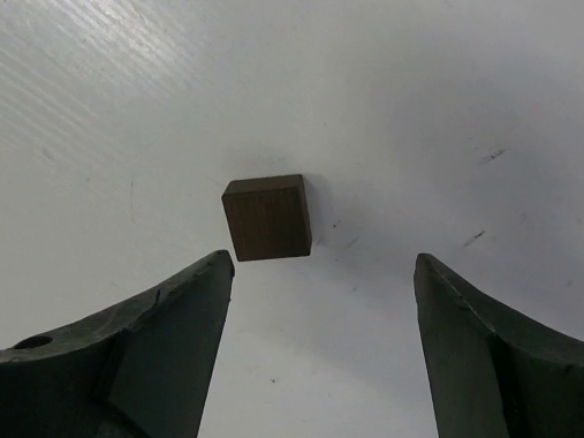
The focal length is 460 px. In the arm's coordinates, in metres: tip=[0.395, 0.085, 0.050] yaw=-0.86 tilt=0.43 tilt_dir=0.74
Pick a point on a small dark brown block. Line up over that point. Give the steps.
Small dark brown block: pixel (267, 218)
Where the gripper would land: (327, 208)
Offset right in the picture ≈ -0.021 m
Offset up in the picture ≈ 0.003 m
Picture right, in the arm's axes = (cos(yaw), sin(yaw)) = (cos(-0.86), sin(-0.86)) = (0.652, -0.758)
Picture up, in the arm's axes = (-sin(yaw), cos(yaw)) = (0.758, 0.652)
Move = offset right × picture right + offset up × picture up = -0.021 × (0.652, -0.758) + 0.003 × (0.758, 0.652) = (-0.011, 0.018) m
Goal = tip + move = (0.395, 0.085) + (-0.011, 0.018) = (0.384, 0.103) m
Distance to move = √((-0.011)² + 0.018²) = 0.021 m
Already lined up (within 0.02 m)? 0.021 ≥ 0.02, so no
